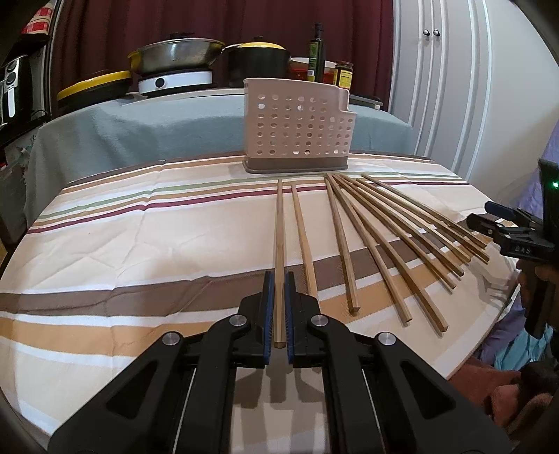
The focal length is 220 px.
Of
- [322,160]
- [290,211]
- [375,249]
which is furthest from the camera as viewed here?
[322,160]

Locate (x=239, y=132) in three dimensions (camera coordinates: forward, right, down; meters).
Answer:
(0.495, -0.102, -0.235)

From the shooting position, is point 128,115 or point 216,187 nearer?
point 216,187

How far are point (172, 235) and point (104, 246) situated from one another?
0.082 meters

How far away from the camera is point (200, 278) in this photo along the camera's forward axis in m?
0.155

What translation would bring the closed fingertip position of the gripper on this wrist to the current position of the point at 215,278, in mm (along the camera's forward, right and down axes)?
(27, -50, 5)

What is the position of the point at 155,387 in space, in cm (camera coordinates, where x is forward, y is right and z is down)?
(3.8, -3.3, 4.3)

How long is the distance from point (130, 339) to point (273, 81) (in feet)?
1.050

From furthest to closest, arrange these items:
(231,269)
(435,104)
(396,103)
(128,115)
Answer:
1. (396,103)
2. (435,104)
3. (128,115)
4. (231,269)

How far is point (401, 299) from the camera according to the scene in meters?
0.144

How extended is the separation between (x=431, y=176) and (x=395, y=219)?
0.302 metres

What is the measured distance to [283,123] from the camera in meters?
0.288

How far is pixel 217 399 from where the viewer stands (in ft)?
0.125

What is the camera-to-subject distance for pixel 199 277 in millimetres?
157

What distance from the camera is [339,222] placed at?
0.727ft

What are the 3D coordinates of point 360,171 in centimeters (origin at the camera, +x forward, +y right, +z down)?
(36.4, 14.7, -9.9)

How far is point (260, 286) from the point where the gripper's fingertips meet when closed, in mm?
30

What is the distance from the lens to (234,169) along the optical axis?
33.5cm

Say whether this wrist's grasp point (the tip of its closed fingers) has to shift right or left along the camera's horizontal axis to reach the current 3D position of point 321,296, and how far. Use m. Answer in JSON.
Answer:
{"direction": "right", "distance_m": 0.031}

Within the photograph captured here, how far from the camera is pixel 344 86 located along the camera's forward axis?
2.032 ft

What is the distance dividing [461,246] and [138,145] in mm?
665

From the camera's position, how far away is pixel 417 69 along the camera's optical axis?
0.715 meters

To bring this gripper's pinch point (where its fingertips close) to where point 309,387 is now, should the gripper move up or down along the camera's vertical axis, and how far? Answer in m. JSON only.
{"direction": "down", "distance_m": 0.057}

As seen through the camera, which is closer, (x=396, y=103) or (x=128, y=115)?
(x=128, y=115)

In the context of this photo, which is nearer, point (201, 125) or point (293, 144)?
point (293, 144)

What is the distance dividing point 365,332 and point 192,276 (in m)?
0.135

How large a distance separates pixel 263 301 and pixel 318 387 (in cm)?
6.6
